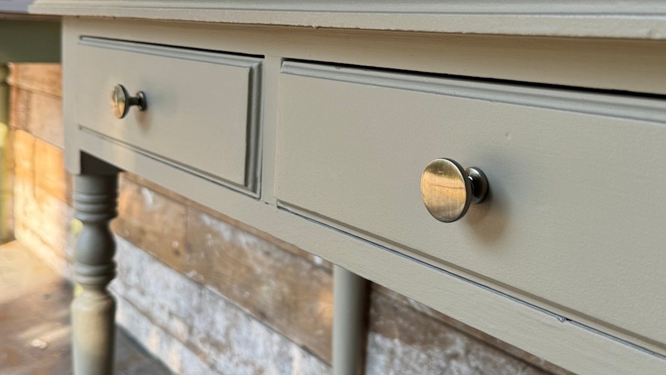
Input: Please identify which of the small drawer at x=176, y=104 and point x=355, y=103 is nearest the camera.
Output: Should be point x=355, y=103.
Input: Please identify which of point x=520, y=133 and point x=340, y=79 is nearest the camera.
Output: Should be point x=520, y=133.
Input: Distance of point x=631, y=371 from the lens?
Output: 0.557 m from the camera.
Input: Checking: how far is point x=355, y=103 from the small drawer at x=176, y=104?
Output: Around 0.238 m.
Input: Now find how far point x=520, y=133 is from point x=340, y=79.
Output: I get 0.161 m.
